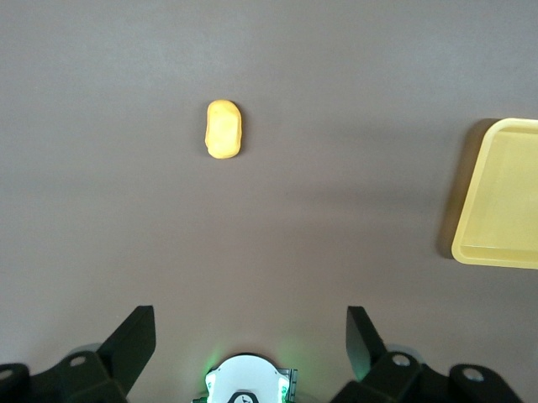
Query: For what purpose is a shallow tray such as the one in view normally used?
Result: It is normally used to hold or carry small items.
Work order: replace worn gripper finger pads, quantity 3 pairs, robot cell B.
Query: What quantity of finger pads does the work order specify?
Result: 3 pairs
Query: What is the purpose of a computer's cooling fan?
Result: A cooling fan moves air through the computer to keep its components from overheating.
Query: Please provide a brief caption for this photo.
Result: Gripper above a rounded lump and a tray
Query: How wide does the potato at pixel (224, 129) measure? Measure in centimeters. Reply in plain English.
Result: Looks like 5.8 centimeters.
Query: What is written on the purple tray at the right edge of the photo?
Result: The tray at the right edge is yellow rather than purple, and no writing is visible on it.
